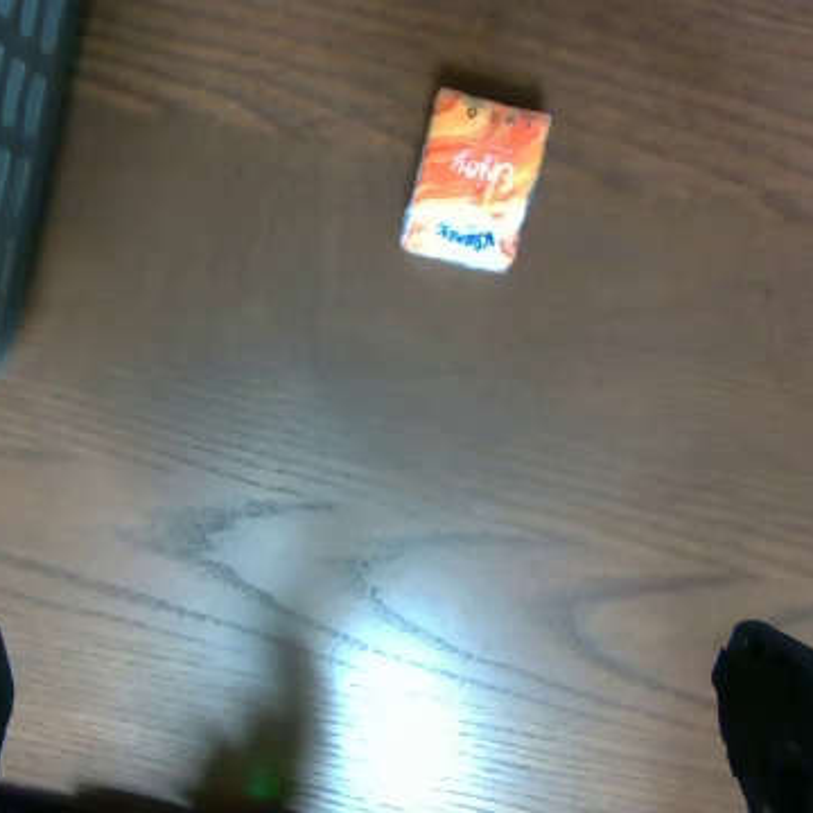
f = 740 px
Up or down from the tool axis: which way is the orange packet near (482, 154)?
Up.
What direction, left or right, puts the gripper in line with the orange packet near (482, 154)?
Right.
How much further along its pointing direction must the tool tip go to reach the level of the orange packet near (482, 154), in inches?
11.0 in.
